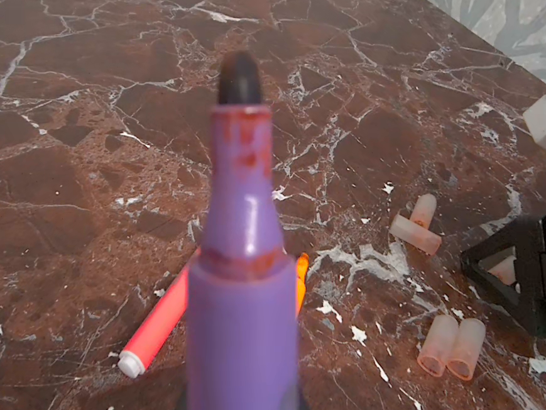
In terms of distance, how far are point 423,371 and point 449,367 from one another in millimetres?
18

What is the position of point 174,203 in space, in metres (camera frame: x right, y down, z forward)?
(-0.073, -0.002, 0.306)

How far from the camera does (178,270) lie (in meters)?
0.273

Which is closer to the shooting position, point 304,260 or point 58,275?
point 58,275

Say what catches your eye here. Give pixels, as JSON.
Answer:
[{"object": "purple pen", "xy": [242, 337]}]

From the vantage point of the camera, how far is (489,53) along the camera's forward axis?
65.2 cm

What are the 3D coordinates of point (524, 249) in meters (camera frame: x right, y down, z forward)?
(0.153, 0.024, 0.275)

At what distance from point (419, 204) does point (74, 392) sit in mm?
280

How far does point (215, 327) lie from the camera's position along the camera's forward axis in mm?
57

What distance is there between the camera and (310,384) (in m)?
0.253

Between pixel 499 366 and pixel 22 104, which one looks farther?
pixel 22 104

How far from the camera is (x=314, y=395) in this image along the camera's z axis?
9.83 inches

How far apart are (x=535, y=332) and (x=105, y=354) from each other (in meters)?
0.250

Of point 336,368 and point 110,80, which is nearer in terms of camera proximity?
point 336,368

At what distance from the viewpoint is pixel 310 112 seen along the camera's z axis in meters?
0.426

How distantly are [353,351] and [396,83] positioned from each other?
34.0 centimetres

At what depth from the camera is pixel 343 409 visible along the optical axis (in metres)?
0.250

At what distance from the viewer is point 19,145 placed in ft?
0.984
